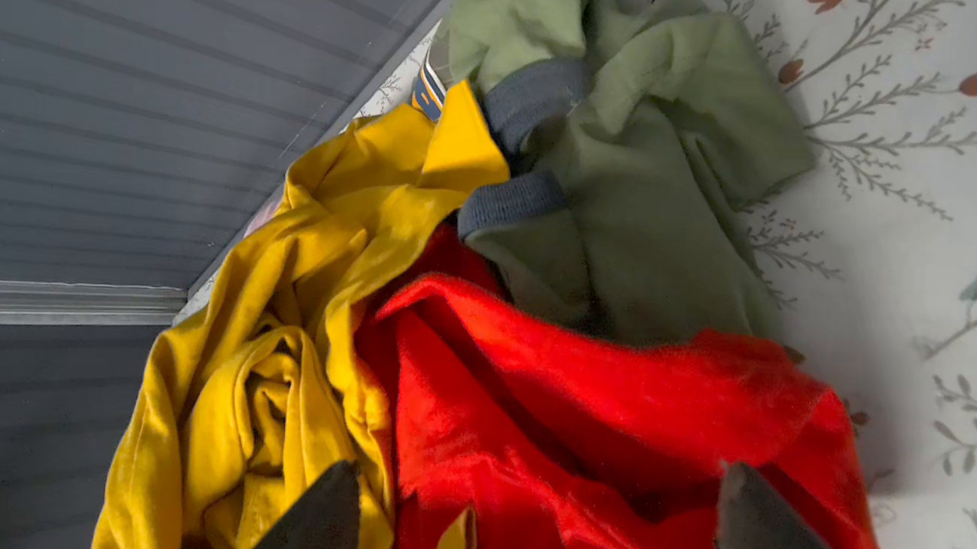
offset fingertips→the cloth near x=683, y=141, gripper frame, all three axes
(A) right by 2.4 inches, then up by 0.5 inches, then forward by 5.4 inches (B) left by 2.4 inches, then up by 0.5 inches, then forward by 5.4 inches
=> A
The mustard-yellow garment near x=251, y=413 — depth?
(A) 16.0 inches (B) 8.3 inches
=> B
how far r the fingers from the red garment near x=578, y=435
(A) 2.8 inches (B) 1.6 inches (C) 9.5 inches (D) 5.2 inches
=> A
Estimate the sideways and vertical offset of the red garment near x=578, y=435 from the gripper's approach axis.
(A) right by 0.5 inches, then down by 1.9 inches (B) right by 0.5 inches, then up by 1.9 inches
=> A
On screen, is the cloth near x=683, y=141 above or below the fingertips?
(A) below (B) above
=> B
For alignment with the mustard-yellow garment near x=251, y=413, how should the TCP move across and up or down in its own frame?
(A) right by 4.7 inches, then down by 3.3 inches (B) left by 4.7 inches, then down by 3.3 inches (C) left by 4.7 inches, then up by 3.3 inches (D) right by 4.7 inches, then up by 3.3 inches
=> B
